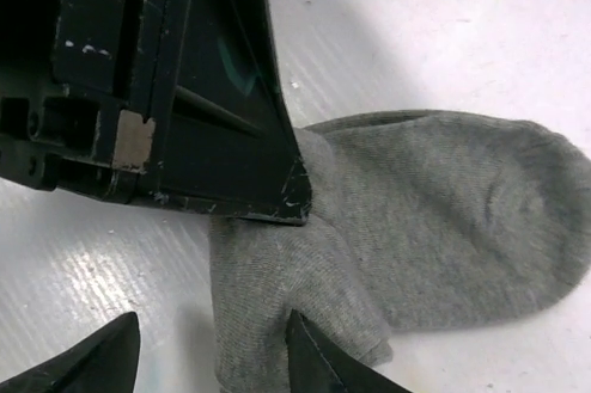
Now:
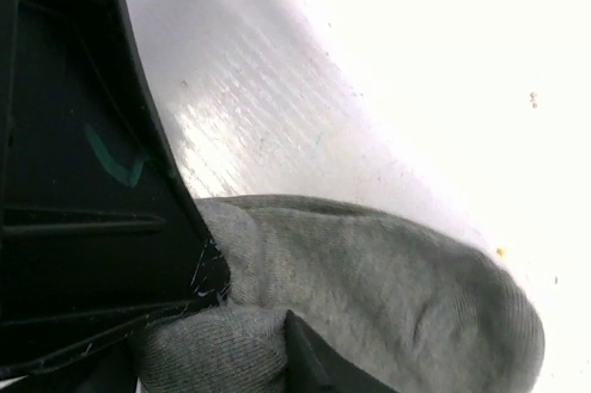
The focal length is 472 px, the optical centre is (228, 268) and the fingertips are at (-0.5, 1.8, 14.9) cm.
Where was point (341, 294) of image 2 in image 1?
[412, 195]
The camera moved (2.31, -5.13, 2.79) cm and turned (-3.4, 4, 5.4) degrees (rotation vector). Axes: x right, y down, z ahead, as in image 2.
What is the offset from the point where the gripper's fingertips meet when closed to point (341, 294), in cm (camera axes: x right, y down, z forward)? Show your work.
Same point in image 1: (412, 195)
Lens distortion: small
Corrected for the turn = (412, 195) rotated by (3.4, -4, -5.4) degrees = (368, 153)
Disparity in y = 153 − 294 = -141 px
Pixels from centre = 153 − 268 = -115 px
Depth = (focal length × move down − pixels from centre × move ahead) ÷ disparity = (472 × (-5.13) − (-115) × 2.79) ÷ (-141) = (-2421.36 − (-320.85)) ÷ (-141) = -2100.51 ÷ (-141) = 14.9 cm
Right of the camera = (x − centre x) × depth ÷ focal length = (341 − 228) × 14.9 ÷ 472 = 3.6 cm
Down from the camera = (y − centre y) × depth ÷ focal length = (294 − 268) × 14.9 ÷ 472 = 0.8 cm
From the fingertips = (right, down, depth) − fingertips = (3.6, 0.8, 14.9) − (-0.5, 1.8, 14.9) = (4.1, -1.0, 0.0) cm
Would closing now pinch that exact spot? maybe
